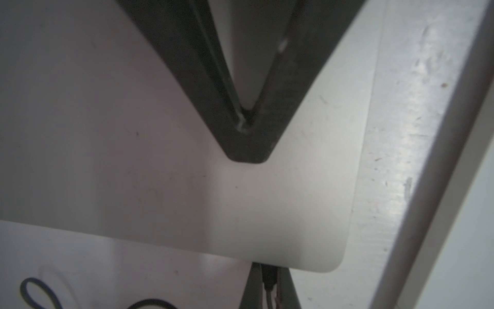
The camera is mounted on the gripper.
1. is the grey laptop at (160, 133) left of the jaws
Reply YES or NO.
YES
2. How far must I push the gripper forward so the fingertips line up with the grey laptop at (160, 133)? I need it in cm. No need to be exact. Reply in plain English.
The forward distance from the fingertips along the approach axis to the grey laptop at (160, 133) is 2 cm.
